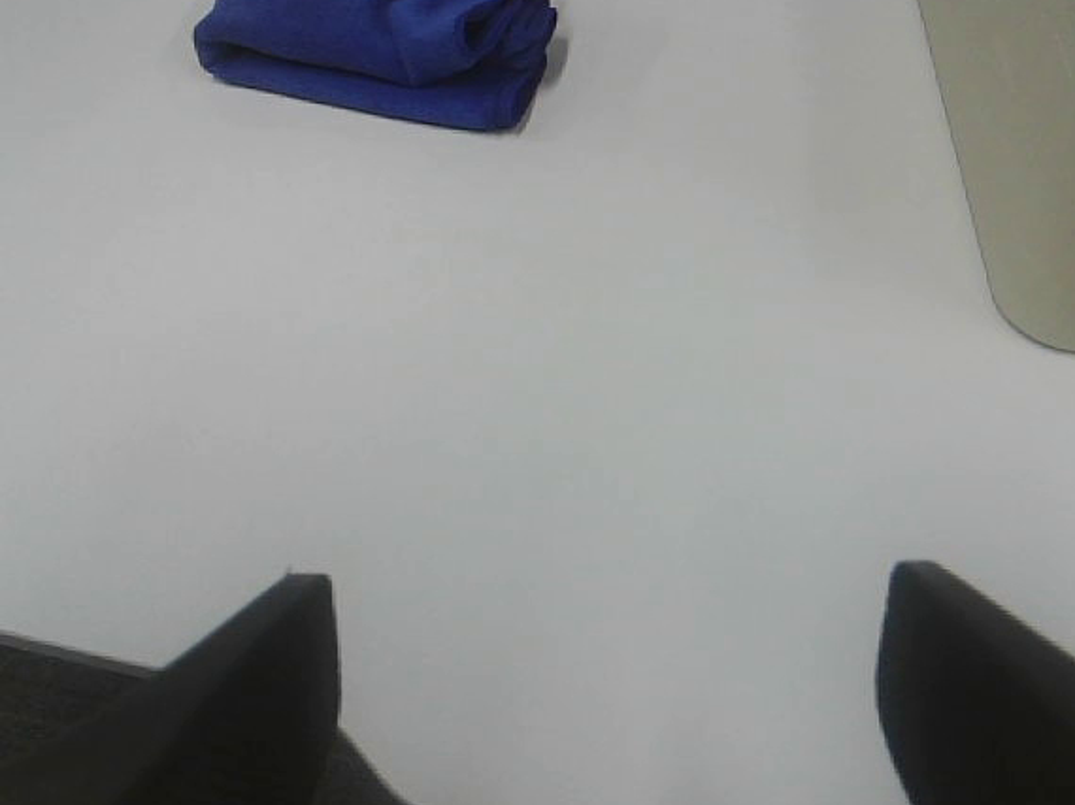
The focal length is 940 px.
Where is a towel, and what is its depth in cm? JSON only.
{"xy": [380, 42], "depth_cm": 47.7}
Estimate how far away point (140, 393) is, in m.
0.405
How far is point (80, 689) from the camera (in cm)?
33.5
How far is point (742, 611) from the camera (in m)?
0.359
